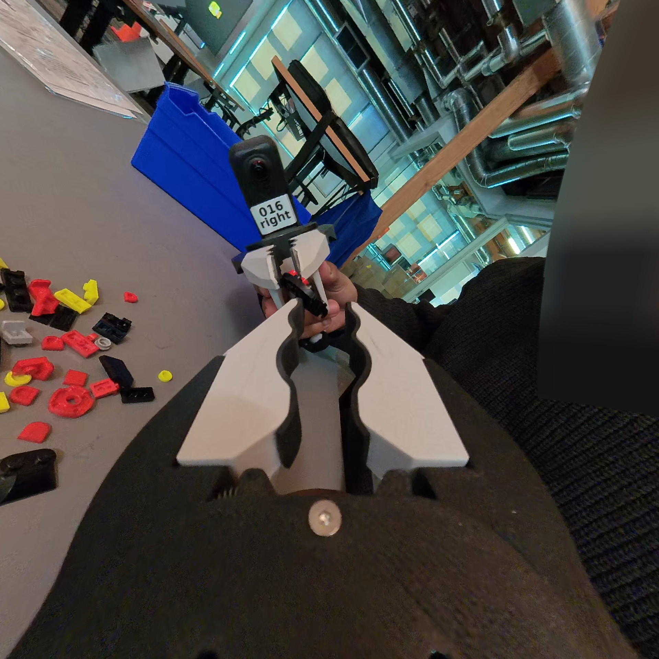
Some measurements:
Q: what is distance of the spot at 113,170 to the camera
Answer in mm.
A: Roughly 305 millimetres from the viewpoint.
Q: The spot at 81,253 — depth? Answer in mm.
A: Roughly 200 millimetres.
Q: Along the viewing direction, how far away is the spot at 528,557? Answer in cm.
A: I'd estimate 4.9 centimetres.
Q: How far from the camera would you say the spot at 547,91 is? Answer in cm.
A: Close to 245.8 centimetres.
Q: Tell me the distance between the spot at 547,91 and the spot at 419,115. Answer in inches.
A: Around 108.0 inches, point to point.
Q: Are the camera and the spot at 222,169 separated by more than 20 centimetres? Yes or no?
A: Yes.
